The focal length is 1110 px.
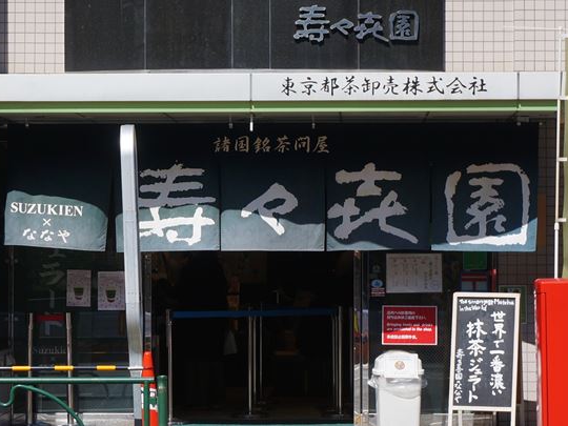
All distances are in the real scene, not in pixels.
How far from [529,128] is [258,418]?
5.05 meters

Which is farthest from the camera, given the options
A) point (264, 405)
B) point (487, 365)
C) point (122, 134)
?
point (264, 405)

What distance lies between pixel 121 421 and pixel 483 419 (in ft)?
14.7

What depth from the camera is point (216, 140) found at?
13.2 metres

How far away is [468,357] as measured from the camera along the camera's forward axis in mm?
12844

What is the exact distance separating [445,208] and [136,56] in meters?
4.03

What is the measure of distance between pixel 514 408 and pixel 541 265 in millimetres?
1861

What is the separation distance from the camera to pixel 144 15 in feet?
42.3

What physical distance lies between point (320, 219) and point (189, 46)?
252 centimetres

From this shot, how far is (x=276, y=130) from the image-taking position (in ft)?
43.6

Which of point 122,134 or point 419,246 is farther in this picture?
point 419,246

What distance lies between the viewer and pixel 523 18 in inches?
513

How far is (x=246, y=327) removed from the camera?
15260 millimetres

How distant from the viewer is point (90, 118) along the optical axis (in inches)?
510

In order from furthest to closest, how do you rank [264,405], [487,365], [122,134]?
[264,405], [487,365], [122,134]

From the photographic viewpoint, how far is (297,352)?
1570 cm

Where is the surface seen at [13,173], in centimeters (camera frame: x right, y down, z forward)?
(-322, -47, 1318)

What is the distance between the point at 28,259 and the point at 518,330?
235 inches

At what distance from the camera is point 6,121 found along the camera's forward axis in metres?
13.2

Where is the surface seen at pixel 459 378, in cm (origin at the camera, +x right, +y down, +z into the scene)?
(201, 190, 1283)

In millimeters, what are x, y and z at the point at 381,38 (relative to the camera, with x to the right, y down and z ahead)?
(1125, -2019, 12892)

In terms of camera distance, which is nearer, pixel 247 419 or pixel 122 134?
pixel 122 134
